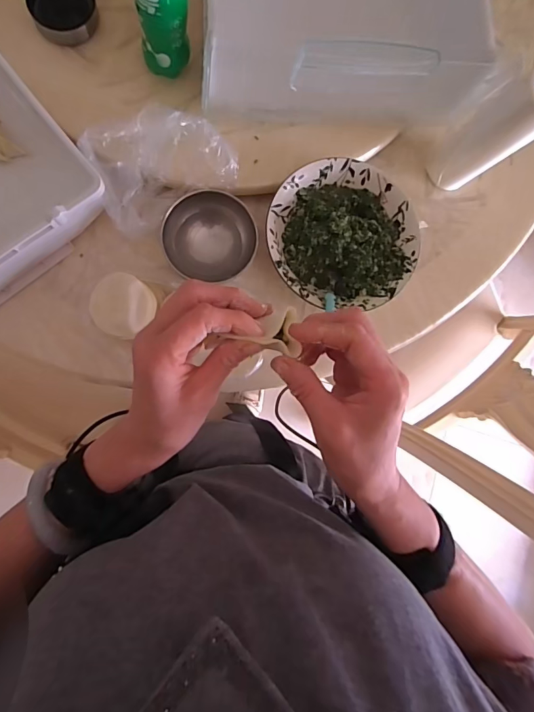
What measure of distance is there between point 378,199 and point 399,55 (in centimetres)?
17.5

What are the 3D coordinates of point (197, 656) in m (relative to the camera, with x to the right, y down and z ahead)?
(-0.034, 0.135, 0.208)

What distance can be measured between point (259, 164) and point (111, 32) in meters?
0.276

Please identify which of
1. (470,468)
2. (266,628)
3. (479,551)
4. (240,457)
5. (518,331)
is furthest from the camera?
(479,551)

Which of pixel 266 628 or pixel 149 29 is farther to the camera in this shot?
pixel 149 29

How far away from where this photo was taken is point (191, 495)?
1.023 ft

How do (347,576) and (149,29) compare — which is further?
(149,29)

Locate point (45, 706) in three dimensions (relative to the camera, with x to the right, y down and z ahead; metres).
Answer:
(-0.096, 0.147, 0.190)

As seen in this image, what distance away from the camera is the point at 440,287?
0.628 meters

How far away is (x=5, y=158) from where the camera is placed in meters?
0.496

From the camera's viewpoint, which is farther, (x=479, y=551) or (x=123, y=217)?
(x=479, y=551)

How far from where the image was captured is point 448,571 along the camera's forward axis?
32.0 cm

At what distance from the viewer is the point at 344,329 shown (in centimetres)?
26.5

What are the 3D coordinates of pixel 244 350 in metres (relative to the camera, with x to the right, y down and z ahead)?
(-0.016, -0.007, 0.267)

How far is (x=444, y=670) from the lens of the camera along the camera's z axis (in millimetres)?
237

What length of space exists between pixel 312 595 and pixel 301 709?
5.3 centimetres

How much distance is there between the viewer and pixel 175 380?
25.7 centimetres

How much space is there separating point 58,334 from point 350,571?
0.452 m

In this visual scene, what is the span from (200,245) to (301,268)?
0.462ft

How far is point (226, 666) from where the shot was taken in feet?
0.677

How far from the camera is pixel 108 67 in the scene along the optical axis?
51.0cm

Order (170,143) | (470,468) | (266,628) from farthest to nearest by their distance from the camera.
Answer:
1. (470,468)
2. (170,143)
3. (266,628)

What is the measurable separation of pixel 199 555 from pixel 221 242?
1.269ft
